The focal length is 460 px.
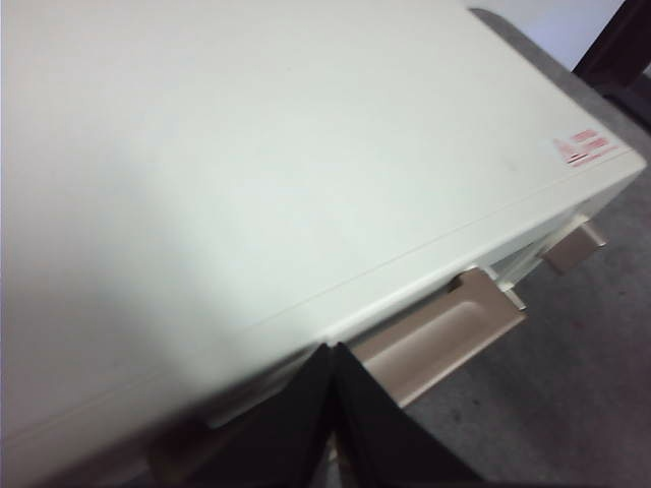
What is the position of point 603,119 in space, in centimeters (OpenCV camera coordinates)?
(44.0, -20.4, 75.6)

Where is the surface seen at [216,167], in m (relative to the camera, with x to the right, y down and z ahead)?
(-0.040, -0.026, 0.156)

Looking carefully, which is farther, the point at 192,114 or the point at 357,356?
the point at 192,114

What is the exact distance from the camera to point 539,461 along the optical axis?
0.353 meters

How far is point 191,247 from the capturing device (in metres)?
0.136

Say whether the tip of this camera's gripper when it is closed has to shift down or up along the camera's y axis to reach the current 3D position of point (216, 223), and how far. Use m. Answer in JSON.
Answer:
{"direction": "up", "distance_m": 0.036}

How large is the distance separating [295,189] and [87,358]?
8.1cm

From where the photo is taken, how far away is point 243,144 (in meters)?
0.166

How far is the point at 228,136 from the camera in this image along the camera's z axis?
166 mm

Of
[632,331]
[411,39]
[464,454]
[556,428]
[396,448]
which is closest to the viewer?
[396,448]

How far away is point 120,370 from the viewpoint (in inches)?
4.43

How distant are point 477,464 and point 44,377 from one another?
31.5cm

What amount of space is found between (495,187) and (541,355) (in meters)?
0.286

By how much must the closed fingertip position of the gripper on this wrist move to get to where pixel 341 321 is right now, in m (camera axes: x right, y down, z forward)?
(0.001, -0.007, 0.011)

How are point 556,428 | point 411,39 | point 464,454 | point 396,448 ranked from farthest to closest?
1. point 556,428
2. point 464,454
3. point 411,39
4. point 396,448

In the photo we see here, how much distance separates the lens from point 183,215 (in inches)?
5.59

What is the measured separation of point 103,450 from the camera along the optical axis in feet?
0.343

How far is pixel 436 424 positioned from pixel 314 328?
10.09 inches

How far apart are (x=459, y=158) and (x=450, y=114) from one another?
0.029m

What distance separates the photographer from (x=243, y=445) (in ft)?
0.251

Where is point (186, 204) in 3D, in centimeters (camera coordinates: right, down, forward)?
(-4.6, -1.2, 14.4)

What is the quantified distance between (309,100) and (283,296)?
0.308 feet

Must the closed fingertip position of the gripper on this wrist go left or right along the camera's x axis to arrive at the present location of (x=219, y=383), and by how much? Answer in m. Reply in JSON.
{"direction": "left", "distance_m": 0.030}

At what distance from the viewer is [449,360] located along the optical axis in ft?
0.500

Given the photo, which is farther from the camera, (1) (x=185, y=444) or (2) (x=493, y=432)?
(2) (x=493, y=432)

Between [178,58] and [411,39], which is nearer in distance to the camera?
[178,58]

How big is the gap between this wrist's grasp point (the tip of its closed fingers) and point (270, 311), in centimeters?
2.3
